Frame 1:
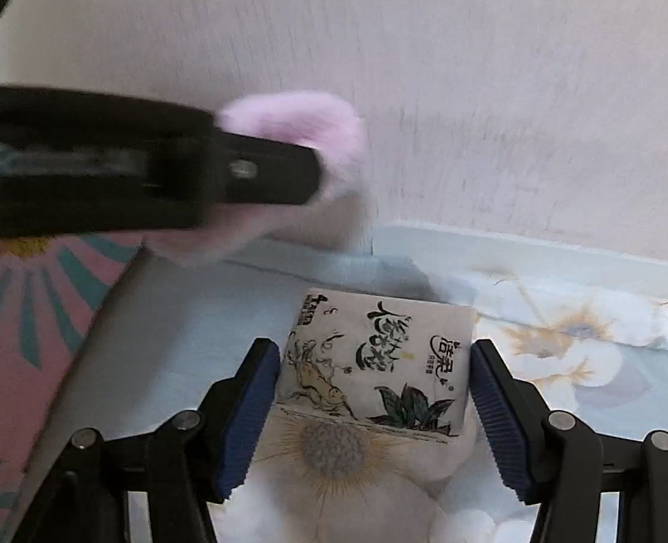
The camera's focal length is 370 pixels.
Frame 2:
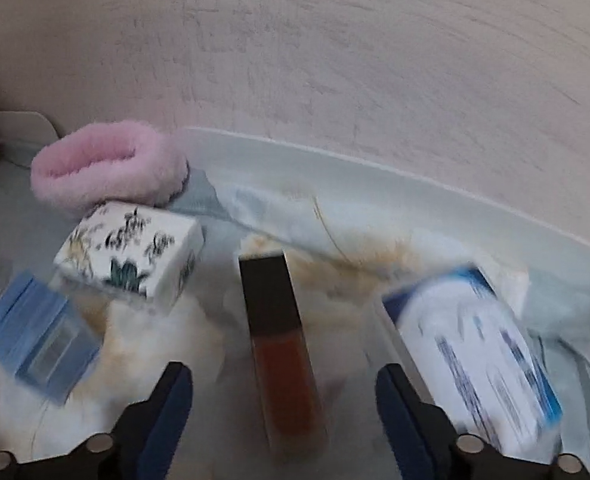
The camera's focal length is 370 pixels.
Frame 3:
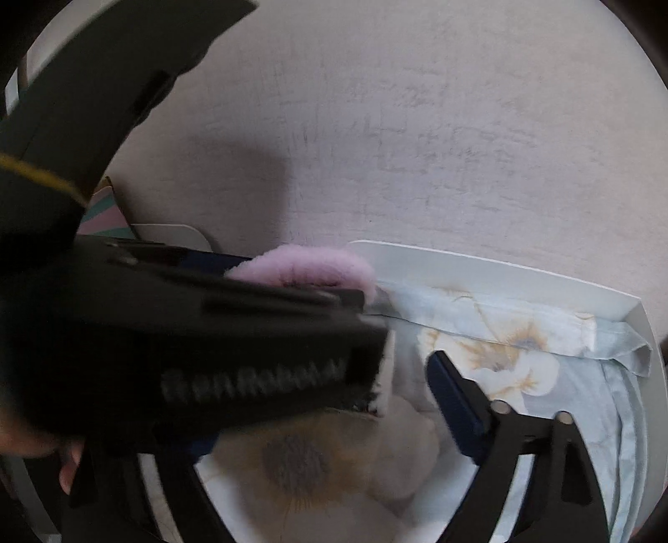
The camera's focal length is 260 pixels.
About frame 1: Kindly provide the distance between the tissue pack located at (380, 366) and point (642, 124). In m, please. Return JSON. {"estimate_m": 0.183}
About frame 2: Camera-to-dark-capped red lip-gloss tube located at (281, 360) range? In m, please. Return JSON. {"estimate_m": 0.130}
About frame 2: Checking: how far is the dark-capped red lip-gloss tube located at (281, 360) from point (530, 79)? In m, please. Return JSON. {"estimate_m": 0.150}
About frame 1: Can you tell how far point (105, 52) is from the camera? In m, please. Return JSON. {"estimate_m": 0.203}
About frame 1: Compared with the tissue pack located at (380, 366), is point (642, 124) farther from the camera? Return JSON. {"estimate": true}
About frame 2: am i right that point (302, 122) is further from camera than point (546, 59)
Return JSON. {"estimate": true}
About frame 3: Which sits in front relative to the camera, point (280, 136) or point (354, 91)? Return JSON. {"estimate": "point (354, 91)"}
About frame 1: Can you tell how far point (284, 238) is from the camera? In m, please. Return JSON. {"estimate_m": 0.256}
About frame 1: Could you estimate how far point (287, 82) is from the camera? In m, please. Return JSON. {"estimate_m": 0.190}
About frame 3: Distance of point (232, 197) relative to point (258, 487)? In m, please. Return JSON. {"estimate_m": 0.170}
